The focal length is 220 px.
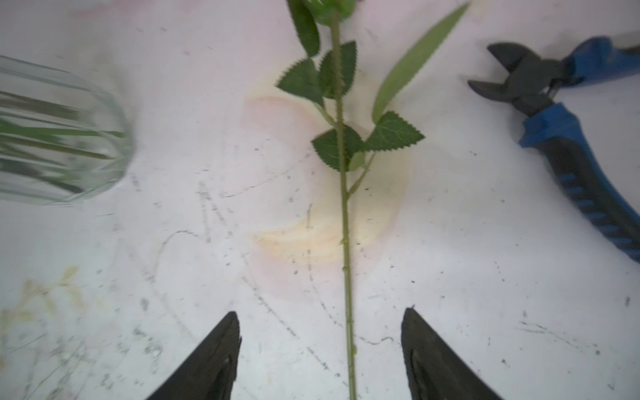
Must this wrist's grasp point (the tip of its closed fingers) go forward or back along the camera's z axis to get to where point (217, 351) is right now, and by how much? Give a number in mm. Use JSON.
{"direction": "back", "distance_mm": 20}

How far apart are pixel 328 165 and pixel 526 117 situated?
12.7 centimetres

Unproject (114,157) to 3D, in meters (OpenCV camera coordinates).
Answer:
(-0.185, -0.032, 0.204)

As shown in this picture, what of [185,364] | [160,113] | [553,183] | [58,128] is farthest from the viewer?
[160,113]

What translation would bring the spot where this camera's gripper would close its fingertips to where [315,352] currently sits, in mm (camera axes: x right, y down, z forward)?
(-2, 59, 73)

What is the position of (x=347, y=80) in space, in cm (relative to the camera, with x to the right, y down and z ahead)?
(2.2, -7.9, 16.4)

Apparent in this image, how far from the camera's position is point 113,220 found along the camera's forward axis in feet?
0.741

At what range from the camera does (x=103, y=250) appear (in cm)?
22.9

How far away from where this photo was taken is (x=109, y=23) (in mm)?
236

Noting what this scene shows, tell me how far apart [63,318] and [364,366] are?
12.52 inches

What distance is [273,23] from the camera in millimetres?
186

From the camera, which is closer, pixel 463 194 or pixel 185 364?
pixel 185 364

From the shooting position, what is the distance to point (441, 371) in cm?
6.6

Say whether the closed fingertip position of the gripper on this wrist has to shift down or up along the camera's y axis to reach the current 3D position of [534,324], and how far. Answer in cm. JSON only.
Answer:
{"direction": "down", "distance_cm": 2.2}

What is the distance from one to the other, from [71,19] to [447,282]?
1.467ft

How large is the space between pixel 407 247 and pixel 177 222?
19.8 cm

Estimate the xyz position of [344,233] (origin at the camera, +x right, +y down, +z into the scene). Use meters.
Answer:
(0.021, 0.026, 0.164)

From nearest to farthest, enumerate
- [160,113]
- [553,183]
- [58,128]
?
[553,183], [58,128], [160,113]

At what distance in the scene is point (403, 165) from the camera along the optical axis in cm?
15.6

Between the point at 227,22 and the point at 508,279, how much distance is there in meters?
0.281

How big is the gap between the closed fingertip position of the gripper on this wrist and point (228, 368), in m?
0.037

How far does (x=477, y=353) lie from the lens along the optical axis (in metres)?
0.142

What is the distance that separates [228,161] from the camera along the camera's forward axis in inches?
7.60

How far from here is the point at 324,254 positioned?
169mm

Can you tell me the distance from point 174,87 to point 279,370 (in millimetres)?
249

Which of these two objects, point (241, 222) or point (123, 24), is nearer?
point (241, 222)
